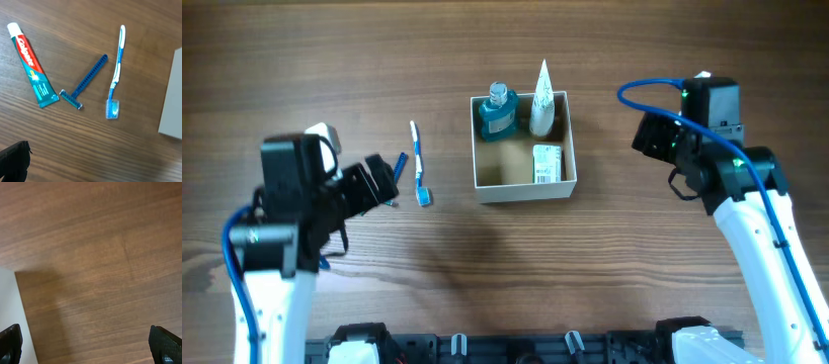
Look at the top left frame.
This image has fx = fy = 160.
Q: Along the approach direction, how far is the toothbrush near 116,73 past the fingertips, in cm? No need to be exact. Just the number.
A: 23
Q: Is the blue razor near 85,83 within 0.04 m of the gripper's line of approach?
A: No
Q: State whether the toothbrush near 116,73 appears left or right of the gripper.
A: right
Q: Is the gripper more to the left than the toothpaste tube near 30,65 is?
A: No
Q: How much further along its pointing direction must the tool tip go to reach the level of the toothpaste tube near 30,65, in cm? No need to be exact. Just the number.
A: 19
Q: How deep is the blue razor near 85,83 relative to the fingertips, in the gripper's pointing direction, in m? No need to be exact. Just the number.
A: 0.20
